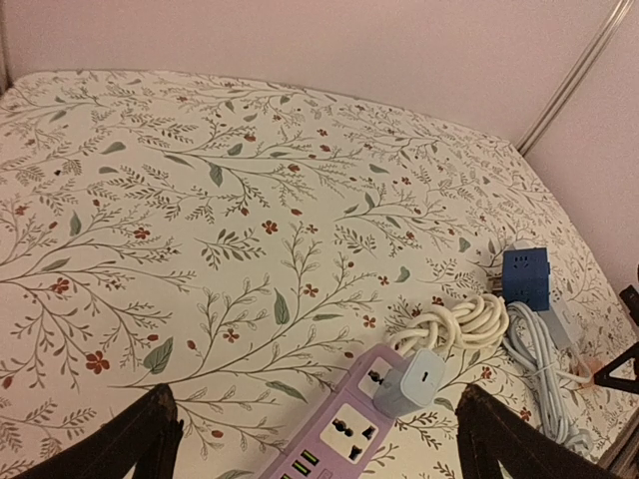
If fog creeps into the image from the bottom edge, which of the dark blue cube socket or the purple power strip is swallowed first? Answer: The purple power strip
Does hugging the right side of the frame give less or more clearance from the dark blue cube socket than hugging the left side? Answer: Less
If a second camera were placed far out along the first camera's view direction, facing back at it, which object would it see as more distant, the dark blue cube socket or the light blue plug? Answer: The light blue plug
Moving at the same steady speed straight from the camera, which could the gripper reach last, the purple power strip or the dark blue cube socket? Answer: The dark blue cube socket
The dark blue cube socket sits toward which compass direction, east or west, if this photo was taken with the camera level and looking south? Answer: West
